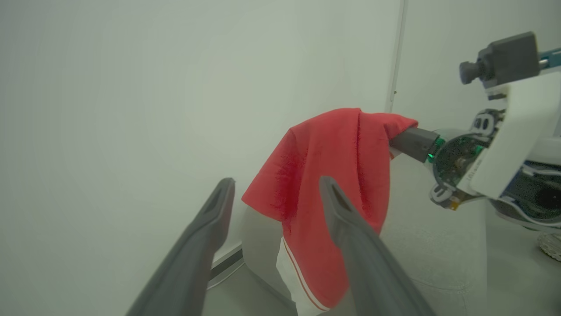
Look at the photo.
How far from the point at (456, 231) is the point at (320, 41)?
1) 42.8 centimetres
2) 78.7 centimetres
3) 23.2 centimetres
2)
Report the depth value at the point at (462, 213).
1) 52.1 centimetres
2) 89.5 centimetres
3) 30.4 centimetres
1)
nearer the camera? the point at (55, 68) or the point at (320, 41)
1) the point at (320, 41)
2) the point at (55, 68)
2)
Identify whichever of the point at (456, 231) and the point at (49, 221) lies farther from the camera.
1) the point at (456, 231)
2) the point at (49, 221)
1)
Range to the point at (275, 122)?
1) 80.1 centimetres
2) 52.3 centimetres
1)
